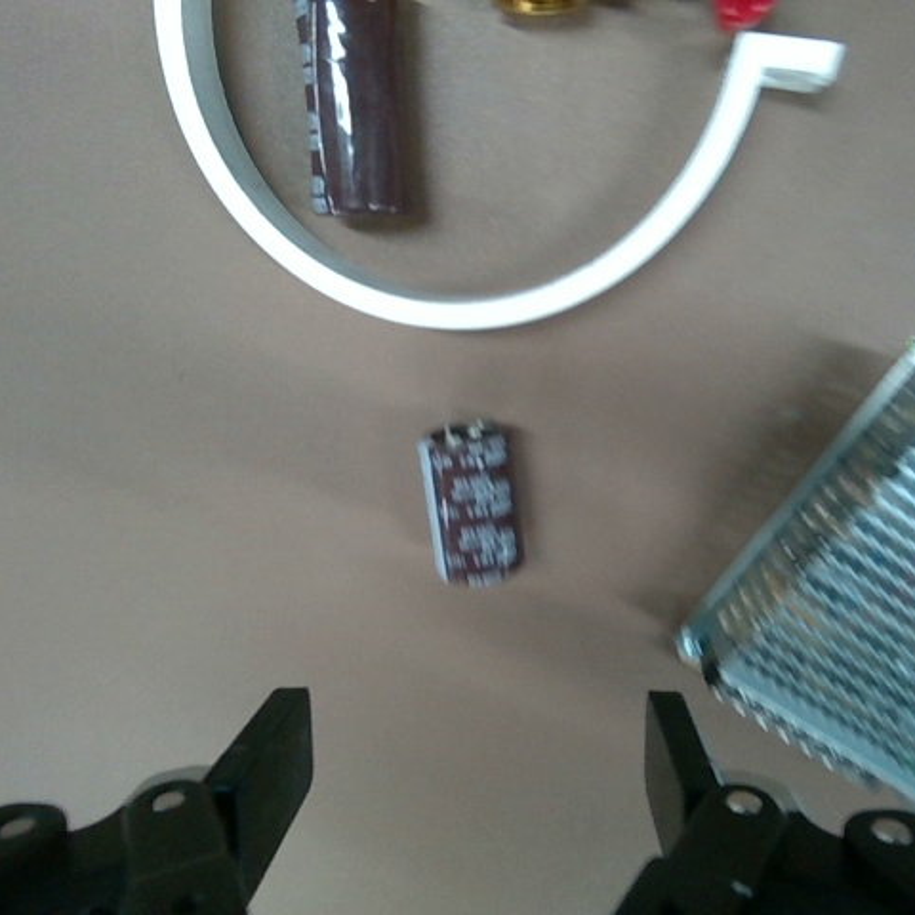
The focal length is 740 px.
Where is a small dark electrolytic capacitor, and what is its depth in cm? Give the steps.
Location: (473, 502)
Opposite edges: (460, 422), (483, 586)
Apparent size = √((483 - 460)² + (586 - 422)²) = 166 px
Physical size ≈ 5.4 cm
Depth = focal length × physical size / apparent size = 740 × 5.4 / 166 = 24.1 cm
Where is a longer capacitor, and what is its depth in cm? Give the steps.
Location: (363, 103)
Opposite edges: (308, 110), (399, 106)
Apparent size = √((399 - 308)² + (110 - 106)²) = 91 px
Physical size ≈ 2.4 cm
Depth = focal length × physical size / apparent size = 740 × 2.4 / 91 = 19.5 cm
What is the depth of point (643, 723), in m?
0.28
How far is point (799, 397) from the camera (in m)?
0.24
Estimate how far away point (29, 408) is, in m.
0.26
